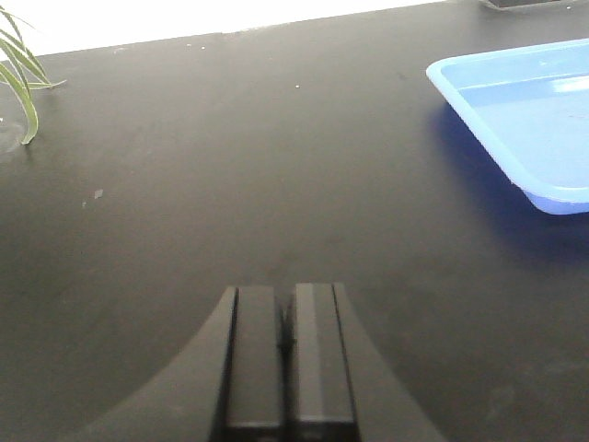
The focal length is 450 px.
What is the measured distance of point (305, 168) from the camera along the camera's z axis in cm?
40.4

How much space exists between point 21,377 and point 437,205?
292mm

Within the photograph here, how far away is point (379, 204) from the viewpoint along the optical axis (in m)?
0.347

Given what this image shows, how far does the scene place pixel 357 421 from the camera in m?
0.068

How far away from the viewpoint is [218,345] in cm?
8.8

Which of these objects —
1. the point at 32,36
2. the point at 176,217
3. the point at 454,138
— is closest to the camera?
the point at 176,217

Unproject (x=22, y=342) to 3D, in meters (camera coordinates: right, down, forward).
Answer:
(-0.164, 0.088, 0.281)

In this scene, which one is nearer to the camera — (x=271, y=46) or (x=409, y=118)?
(x=409, y=118)

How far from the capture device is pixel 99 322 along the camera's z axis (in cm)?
28.7

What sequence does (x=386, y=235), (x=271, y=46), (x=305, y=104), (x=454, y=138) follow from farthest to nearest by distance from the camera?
(x=271, y=46) → (x=305, y=104) → (x=454, y=138) → (x=386, y=235)

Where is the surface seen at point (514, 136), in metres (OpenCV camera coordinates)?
(0.199, -0.056, 0.395)

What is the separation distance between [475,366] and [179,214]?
0.243 m

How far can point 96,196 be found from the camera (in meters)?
0.410

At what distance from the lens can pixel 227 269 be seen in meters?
0.312

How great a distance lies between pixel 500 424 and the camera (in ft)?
0.679

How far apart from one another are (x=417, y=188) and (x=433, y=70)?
0.167 meters

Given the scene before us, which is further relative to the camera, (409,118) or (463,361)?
(409,118)

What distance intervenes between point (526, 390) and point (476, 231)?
4.57 inches

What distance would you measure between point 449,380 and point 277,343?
0.559 feet

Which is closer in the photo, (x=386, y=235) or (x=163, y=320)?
(x=163, y=320)

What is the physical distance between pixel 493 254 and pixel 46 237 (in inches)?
13.27

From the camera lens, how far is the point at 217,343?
8.8 cm

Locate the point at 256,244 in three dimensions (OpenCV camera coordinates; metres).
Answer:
(-0.022, 0.032, 0.329)
